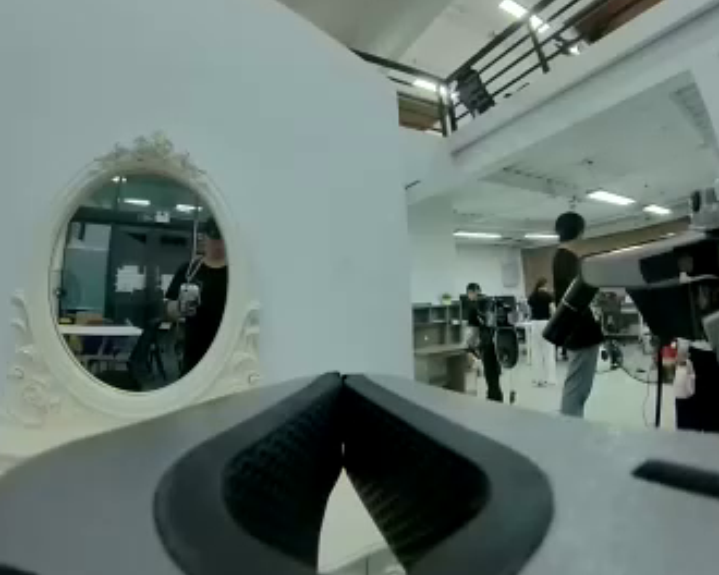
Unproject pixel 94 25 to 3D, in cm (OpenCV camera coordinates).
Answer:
(-80.9, -76.1, 60.8)

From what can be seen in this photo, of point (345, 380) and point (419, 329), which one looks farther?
point (419, 329)

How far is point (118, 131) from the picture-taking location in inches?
26.68

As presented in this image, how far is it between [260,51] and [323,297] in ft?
2.795

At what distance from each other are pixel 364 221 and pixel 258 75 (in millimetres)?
604

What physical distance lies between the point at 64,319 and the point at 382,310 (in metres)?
0.907

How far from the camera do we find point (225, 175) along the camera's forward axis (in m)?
0.833

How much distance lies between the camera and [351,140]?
1052 millimetres

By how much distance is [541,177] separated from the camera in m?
3.961

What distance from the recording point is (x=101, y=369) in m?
0.696

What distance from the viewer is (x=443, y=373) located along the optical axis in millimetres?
3910

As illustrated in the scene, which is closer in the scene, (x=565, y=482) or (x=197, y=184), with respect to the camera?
(x=565, y=482)

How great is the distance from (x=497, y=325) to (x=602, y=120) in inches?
89.25

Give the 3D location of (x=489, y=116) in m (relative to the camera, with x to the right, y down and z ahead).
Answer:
(1.300, -1.613, 2.819)

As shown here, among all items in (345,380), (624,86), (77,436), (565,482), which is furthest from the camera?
(624,86)

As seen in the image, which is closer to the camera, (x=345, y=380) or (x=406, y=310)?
(x=345, y=380)

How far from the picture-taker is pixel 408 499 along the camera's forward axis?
8.7 cm

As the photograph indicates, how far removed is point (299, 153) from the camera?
3.121 ft

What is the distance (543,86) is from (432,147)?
4.458 feet

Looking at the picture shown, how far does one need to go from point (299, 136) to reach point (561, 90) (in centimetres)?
246.3

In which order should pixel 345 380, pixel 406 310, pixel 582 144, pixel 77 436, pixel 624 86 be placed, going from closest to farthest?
pixel 345 380
pixel 77 436
pixel 406 310
pixel 624 86
pixel 582 144

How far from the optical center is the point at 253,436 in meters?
0.075

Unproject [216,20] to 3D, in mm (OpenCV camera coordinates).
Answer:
(-477, -880, 807)
